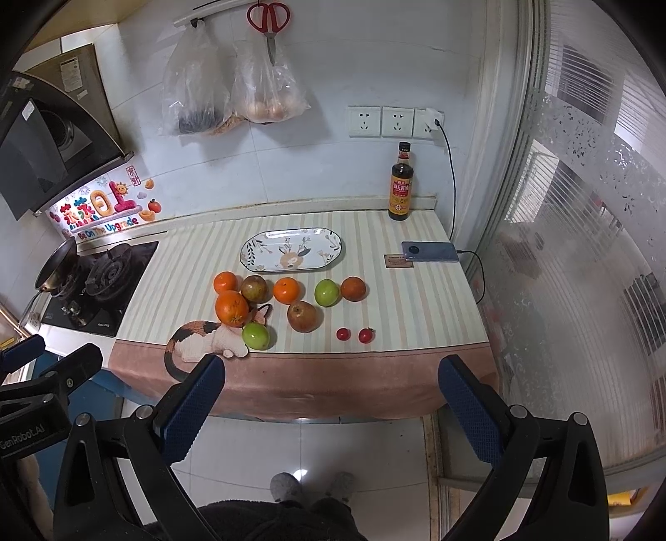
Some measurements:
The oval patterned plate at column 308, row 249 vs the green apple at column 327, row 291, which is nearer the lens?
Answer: the green apple
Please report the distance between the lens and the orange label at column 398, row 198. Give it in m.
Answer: approx. 0.702 metres
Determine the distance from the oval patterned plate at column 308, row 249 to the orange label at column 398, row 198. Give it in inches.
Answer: approx. 11.8 inches
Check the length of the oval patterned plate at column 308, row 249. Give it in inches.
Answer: approx. 10.9 inches
